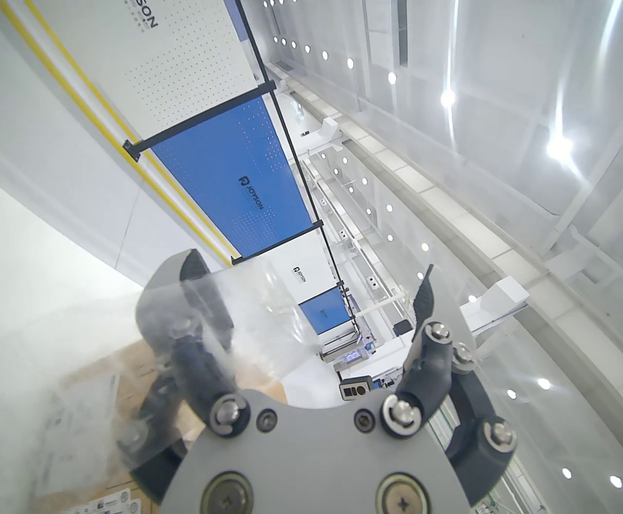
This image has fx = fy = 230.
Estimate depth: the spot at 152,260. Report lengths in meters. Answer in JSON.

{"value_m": 1.454}

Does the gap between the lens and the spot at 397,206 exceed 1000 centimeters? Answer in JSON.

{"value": false}

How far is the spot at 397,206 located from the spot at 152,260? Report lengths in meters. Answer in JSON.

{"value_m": 6.593}

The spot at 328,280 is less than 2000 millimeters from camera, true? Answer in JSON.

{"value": false}

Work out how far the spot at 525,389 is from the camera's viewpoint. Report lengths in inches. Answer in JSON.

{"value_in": 187.2}

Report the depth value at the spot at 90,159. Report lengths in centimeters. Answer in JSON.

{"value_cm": 129.3}

